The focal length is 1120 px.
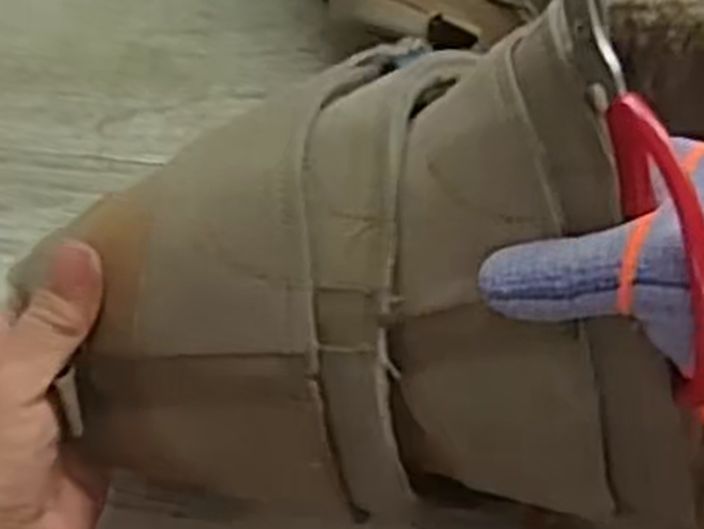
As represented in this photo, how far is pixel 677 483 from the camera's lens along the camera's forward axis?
0.35m

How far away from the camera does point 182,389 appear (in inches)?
14.71

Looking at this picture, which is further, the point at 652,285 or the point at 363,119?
the point at 363,119

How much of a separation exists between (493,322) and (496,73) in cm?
7.9

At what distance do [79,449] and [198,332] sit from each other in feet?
0.23

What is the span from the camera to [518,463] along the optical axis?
36.9 centimetres

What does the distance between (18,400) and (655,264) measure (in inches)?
8.04

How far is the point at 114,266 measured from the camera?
375 millimetres

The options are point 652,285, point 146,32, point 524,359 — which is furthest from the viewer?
point 146,32

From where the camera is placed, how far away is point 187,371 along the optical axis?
0.37 metres

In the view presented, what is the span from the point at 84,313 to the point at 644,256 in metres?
0.18

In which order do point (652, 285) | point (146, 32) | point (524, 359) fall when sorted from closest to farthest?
point (652, 285) < point (524, 359) < point (146, 32)

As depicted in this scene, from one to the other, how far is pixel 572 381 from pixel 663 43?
118 mm

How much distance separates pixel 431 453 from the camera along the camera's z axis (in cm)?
37.4

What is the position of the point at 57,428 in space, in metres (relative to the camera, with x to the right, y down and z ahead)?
(-0.097, 0.054, 0.369)

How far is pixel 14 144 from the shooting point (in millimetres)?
579

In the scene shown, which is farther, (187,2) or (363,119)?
(187,2)

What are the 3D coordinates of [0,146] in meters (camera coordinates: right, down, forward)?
(-0.176, -0.059, 0.580)

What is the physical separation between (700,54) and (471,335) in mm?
123

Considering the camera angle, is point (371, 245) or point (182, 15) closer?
point (371, 245)

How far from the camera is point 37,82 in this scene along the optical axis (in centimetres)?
59.6

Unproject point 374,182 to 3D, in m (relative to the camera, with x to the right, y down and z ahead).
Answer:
(0.008, -0.026, 0.363)

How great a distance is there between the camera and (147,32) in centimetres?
61.5
